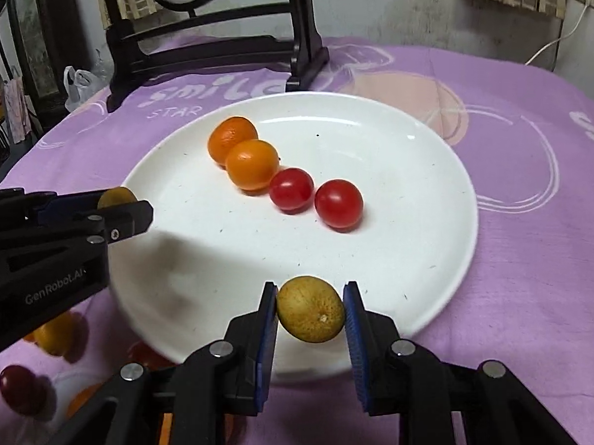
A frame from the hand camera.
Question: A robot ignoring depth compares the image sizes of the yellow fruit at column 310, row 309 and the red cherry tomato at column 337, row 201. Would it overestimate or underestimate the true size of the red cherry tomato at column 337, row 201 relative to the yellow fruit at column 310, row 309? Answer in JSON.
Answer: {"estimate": "underestimate"}

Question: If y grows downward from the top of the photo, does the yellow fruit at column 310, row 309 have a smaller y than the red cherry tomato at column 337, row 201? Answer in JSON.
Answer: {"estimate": "no"}

